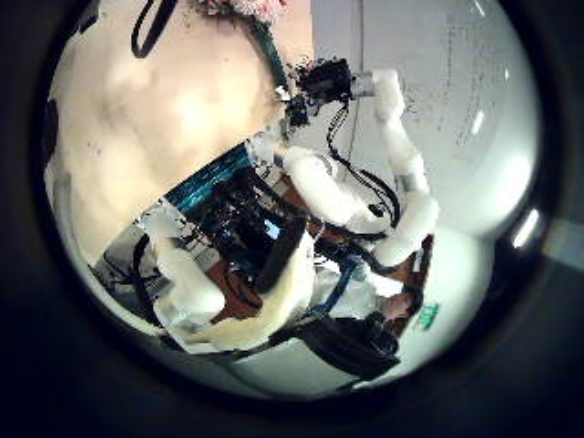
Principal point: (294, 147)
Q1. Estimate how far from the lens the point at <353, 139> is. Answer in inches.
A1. Roughly 47.4 in.

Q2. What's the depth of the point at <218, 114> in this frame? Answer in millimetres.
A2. I'd estimate 339 mm.

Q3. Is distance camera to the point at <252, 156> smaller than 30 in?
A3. Yes

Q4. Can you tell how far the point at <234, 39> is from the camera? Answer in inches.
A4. It's about 11.5 in away.

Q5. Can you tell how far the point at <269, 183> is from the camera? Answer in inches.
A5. The camera is 72.9 in from the point at <269, 183>.

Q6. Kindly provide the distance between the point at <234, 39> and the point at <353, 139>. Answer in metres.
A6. Looks like 1.171 m.

